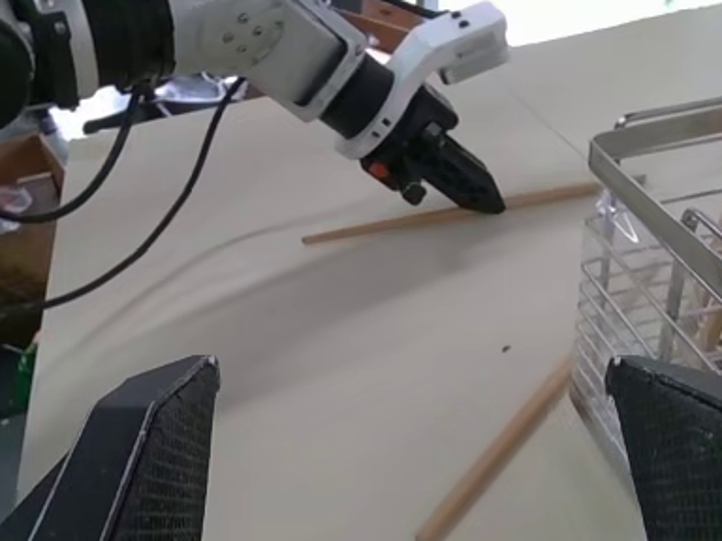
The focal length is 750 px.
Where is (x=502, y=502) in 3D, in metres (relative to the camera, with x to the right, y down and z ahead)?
(0.061, 0.101, 0.318)

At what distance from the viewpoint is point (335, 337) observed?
0.42m

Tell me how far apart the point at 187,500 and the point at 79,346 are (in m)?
0.39

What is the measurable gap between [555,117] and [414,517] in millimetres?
396

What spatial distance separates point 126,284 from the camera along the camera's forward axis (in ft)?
1.58

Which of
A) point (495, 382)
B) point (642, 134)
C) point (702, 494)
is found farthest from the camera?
point (495, 382)

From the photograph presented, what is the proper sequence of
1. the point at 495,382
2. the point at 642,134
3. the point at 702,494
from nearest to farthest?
the point at 702,494
the point at 642,134
the point at 495,382

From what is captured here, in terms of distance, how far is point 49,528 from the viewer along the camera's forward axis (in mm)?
60

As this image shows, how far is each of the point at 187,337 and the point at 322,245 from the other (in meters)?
0.12

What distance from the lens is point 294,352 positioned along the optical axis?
41.4cm

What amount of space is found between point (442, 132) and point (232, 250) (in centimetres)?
15.9

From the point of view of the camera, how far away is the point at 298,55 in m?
0.41

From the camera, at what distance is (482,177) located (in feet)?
1.59

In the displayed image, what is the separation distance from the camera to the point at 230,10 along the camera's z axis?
0.37 metres

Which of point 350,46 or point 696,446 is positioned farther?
point 350,46

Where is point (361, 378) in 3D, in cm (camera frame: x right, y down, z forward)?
(0.0, 5.8, 39.1)

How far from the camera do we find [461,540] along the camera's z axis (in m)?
0.30

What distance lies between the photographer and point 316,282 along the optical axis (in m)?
0.47

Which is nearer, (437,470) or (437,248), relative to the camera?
(437,470)

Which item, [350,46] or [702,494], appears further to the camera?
[350,46]

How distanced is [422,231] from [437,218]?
0.02m

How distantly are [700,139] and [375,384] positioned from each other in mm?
188

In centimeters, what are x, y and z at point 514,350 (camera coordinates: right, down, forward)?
(8.1, 4.3, 39.7)
